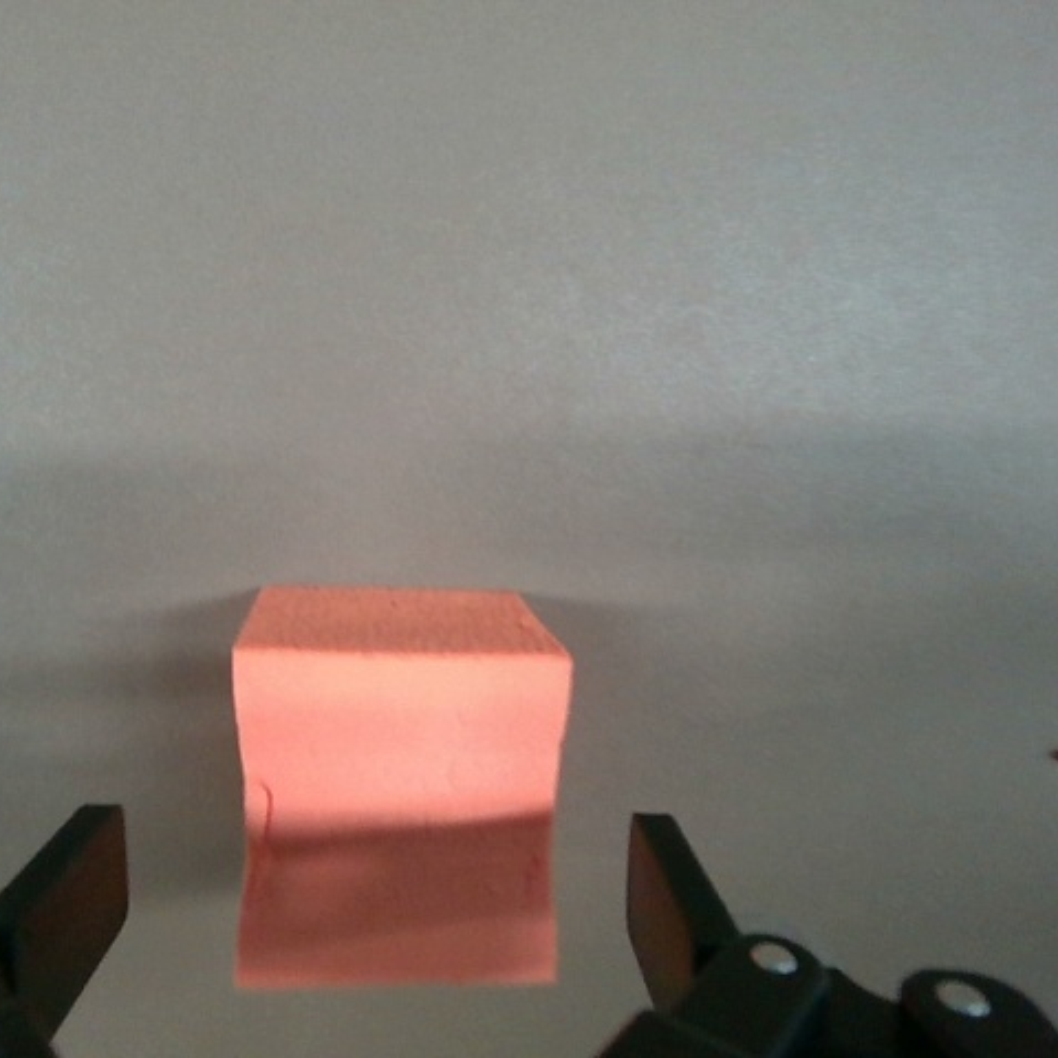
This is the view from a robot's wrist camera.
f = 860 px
(1) Does the orange block fit in 8 centimetres of space side to side?
Solution: yes
(2) Quick question, how long is the orange block? In centimetres, please. Answer in a sentence.
Solution: The real-world length of the orange block comes to approximately 7.5 centimetres.
(3) How far back from the lens is the orange block? In centimetres, please. Answer in a sentence.
Solution: The scene depth at the orange block is 14.2 centimetres.
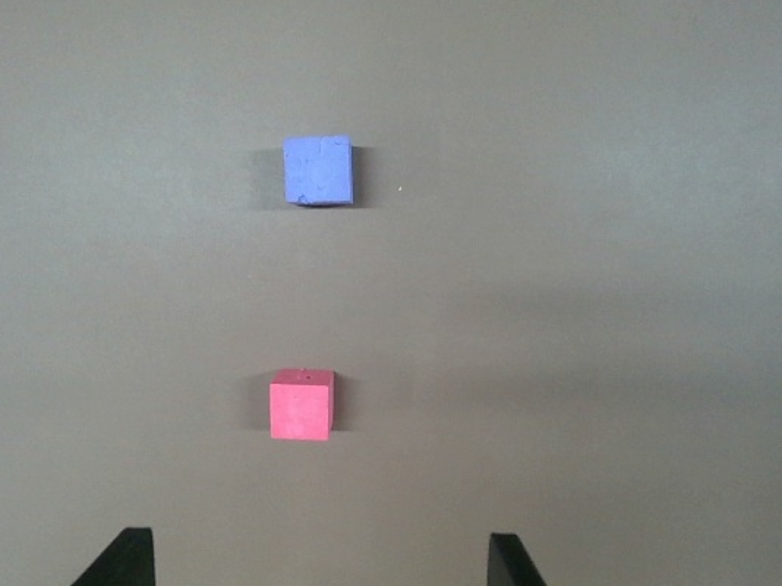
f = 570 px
(4) Does the purple-blue block fit in 8.2 centimetres of space side to side?
Solution: yes
(5) How far back from the lens is the purple-blue block? In centimetres, please. Answer in a sentence.
Solution: The scene depth at the purple-blue block is 52.6 centimetres.
